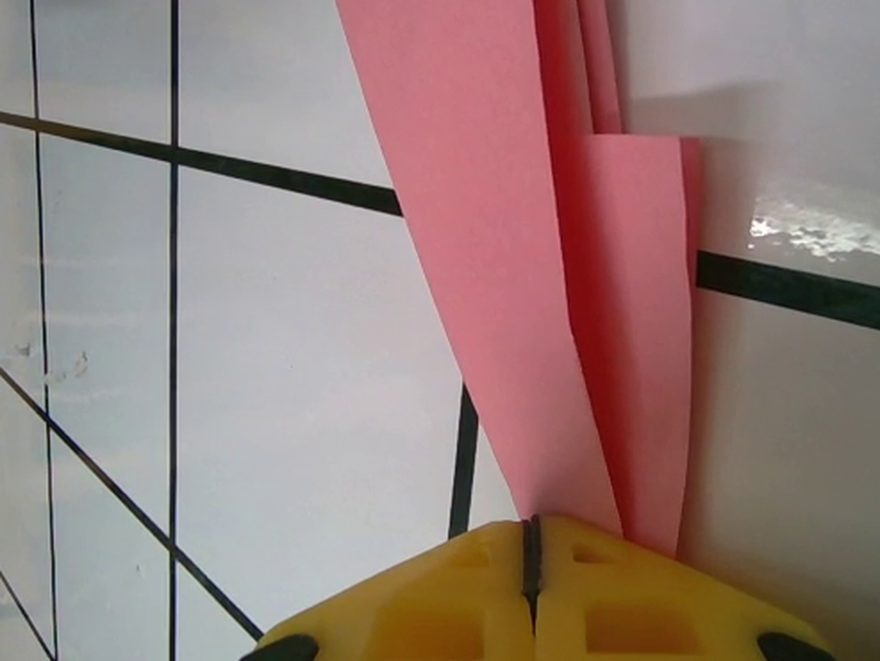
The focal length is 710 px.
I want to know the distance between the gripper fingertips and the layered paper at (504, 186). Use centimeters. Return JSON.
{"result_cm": 4.9}
